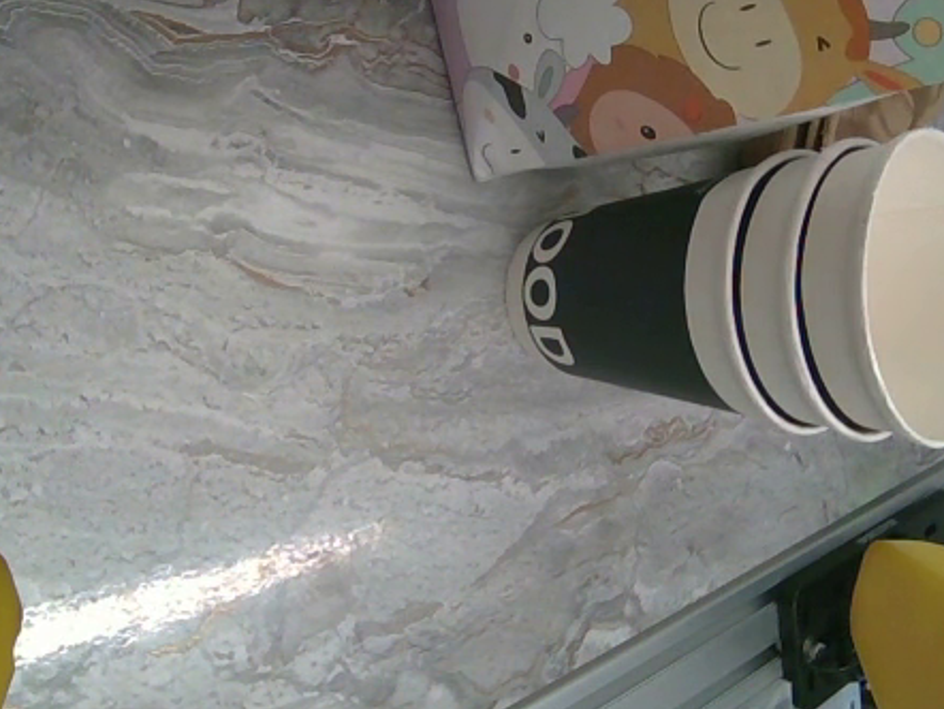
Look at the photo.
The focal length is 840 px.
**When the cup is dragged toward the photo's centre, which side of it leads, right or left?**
left

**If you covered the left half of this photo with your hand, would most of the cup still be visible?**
yes

